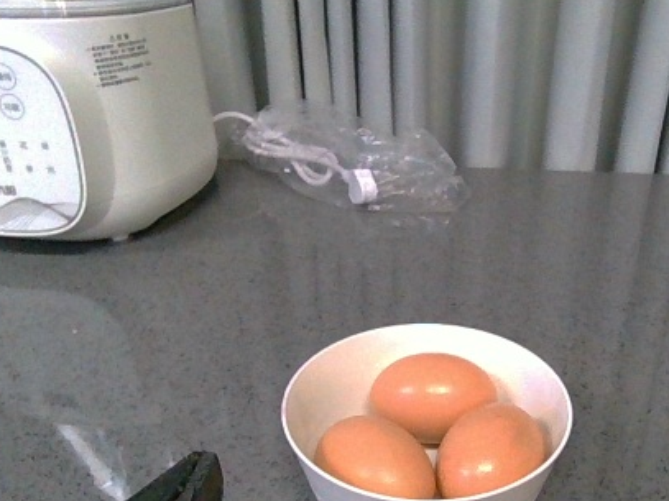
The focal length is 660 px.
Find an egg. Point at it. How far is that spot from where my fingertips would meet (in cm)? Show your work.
Where the fingertips would meet: pixel (474, 477), depth ≈ 10.0 cm
Egg: pixel (493, 445), depth ≈ 25.2 cm
Forward = object depth − fingertip depth = 25.2 − 10.0 = 15.2 cm
Right of the fingertips ≈ 1.9 cm
Down from the fingertips ≈ 2.2 cm
Straight-line distance = √(forward² + right² + down²) = √(15.2² + 1.9² + 2.2²) = 15.5 cm
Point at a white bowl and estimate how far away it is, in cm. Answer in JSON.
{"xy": [329, 388], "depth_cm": 29.7}
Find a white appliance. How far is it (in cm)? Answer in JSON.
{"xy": [55, 112], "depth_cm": 42.9}
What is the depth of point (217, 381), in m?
0.36
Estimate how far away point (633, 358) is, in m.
0.39
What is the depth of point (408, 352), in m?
0.32
